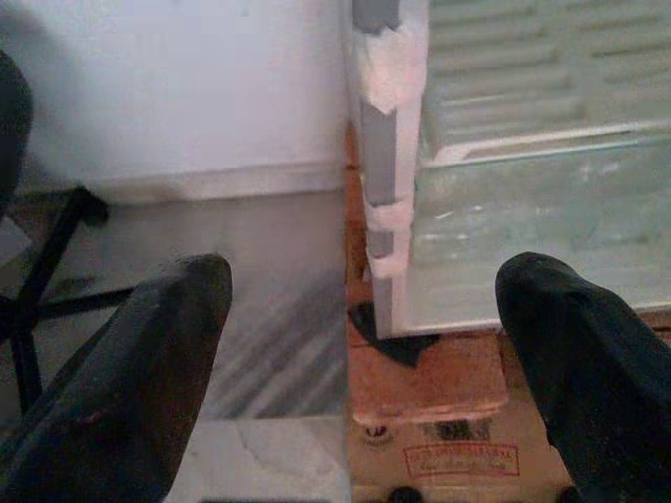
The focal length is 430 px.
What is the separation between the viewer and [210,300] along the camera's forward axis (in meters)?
0.085

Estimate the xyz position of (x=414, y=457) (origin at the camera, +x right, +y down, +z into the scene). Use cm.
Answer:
(12.4, 32.7, 67.8)

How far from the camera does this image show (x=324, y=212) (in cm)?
92.0

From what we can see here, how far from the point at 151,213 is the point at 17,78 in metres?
0.396

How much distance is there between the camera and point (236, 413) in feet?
2.465

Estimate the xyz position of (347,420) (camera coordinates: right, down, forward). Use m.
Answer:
(0.019, 0.285, 0.721)

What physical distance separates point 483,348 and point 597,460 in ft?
1.760

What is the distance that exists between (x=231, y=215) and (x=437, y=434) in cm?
59.6

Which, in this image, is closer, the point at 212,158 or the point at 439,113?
the point at 439,113

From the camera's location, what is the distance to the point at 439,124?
1.189 feet

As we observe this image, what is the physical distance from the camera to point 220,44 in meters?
0.650

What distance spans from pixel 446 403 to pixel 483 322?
117mm

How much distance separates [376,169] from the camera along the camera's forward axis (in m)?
0.250

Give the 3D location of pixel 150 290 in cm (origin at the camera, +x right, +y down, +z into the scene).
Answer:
(-3.2, 0.7, 7.5)

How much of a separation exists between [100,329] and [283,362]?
749 millimetres

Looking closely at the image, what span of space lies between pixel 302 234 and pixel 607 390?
849mm

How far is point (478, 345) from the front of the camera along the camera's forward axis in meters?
0.571

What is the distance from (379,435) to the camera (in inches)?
27.60

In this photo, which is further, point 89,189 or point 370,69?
point 89,189

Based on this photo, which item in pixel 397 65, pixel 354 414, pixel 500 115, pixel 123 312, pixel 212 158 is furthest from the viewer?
pixel 212 158

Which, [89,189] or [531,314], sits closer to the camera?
[531,314]

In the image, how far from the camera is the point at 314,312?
32.68 inches

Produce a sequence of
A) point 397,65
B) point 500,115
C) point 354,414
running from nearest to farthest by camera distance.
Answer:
point 397,65
point 500,115
point 354,414
